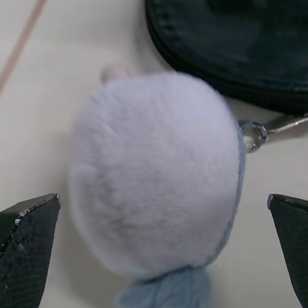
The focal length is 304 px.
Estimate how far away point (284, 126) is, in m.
0.154
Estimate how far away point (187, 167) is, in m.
0.095
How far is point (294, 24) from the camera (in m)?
0.166
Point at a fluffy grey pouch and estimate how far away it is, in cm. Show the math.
Position in the image: (153, 172)
Opposite edges: (67, 180), (237, 210)
Size in the image = √((237 - 67)² + (210 - 180)²) = 173 px
Actual size ≈ 5.8 cm
Distance from the camera = focal length · actual size / size in the image = 304 · 5.8 / 173 = 10.2 cm
